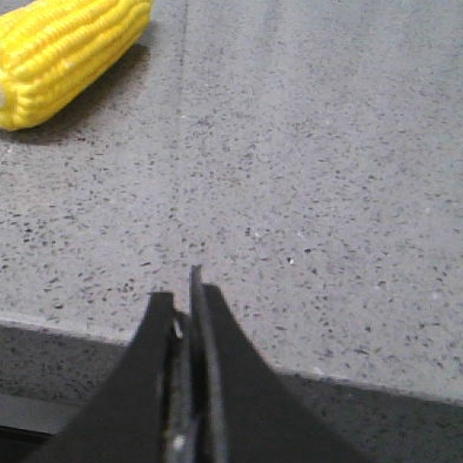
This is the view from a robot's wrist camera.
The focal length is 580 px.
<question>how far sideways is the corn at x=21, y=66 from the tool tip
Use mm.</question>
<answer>left 71</answer>
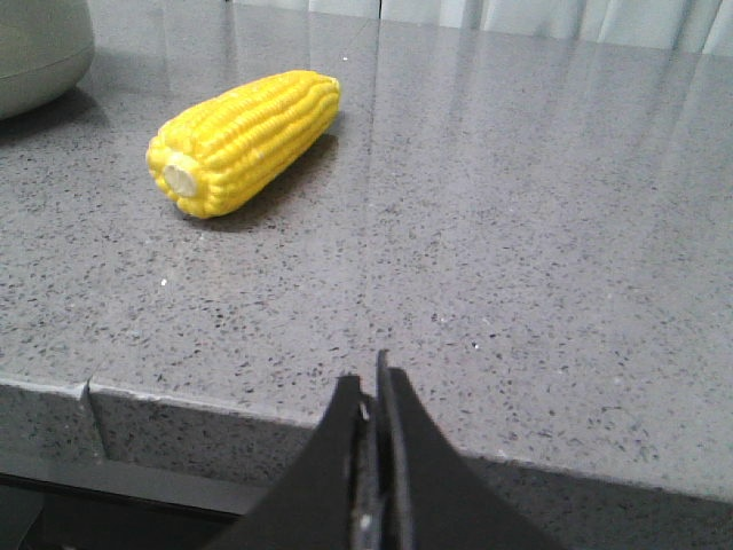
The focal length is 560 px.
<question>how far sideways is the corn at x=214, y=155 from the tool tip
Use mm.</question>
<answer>left 70</answer>
